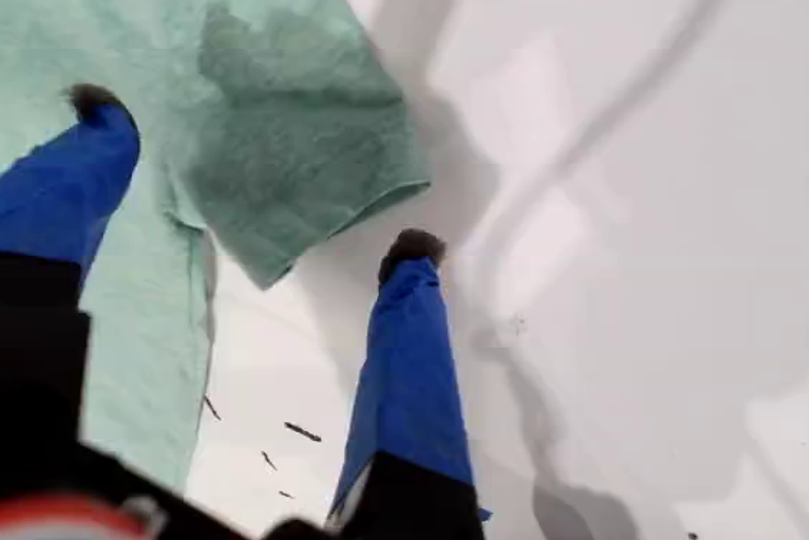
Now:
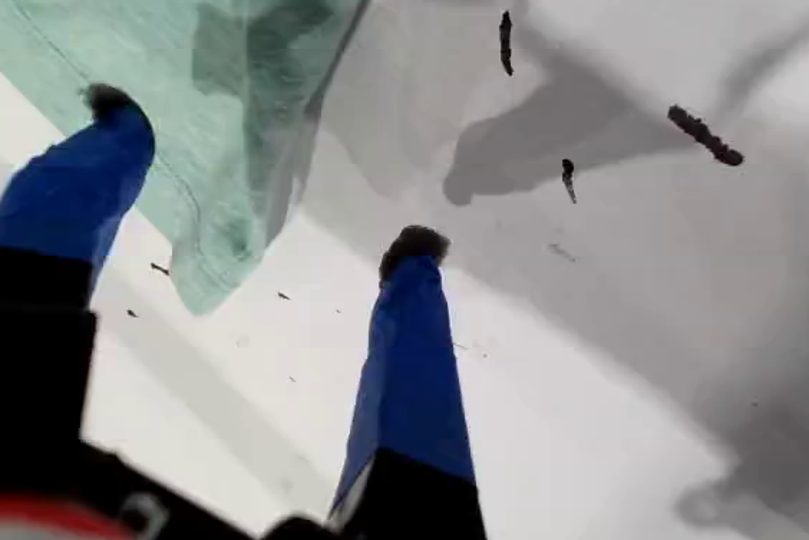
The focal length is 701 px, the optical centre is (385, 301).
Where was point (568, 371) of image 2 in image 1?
[324, 485]
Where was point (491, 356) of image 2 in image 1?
[287, 491]
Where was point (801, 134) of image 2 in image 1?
[333, 342]
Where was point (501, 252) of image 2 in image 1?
[259, 431]
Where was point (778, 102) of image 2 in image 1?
[317, 332]
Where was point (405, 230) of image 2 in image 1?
moved
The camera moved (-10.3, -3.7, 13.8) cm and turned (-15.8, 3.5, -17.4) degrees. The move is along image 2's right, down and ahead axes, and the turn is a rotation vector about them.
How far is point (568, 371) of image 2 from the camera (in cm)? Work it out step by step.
Same point in image 1: (324, 485)
Lens distortion: small
Without the rotation = (324, 485) rotated by (15.8, -3.5, 17.4) degrees = (261, 259)
Disparity in x = 261 - 568 = -307 px
Pixels from centre = 261 - 385 = -124 px
Depth = (focal length * move right - pixels from centre * move ahead) / disparity = (701 * (-10.3) - (-124) * 13.8) / (-307) = (-7220.3 - (-1711.2)) / (-307) = -5509.1 / (-307) = 17.9 cm
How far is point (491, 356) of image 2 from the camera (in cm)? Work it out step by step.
Same point in image 1: (287, 491)
Lens distortion: small
Without the rotation = (287, 491) rotated by (15.8, -3.5, 17.4) degrees = (224, 254)
Disparity in x = 224 - 491 = -267 px
Pixels from centre = 224 - 385 = -161 px
Depth = (focal length * move right - pixels from centre * move ahead) / disparity = (701 * (-10.3) - (-161) * 13.8) / (-267) = (-7220.3 - (-2221.8)) / (-267) = -4998.5 / (-267) = 18.7 cm
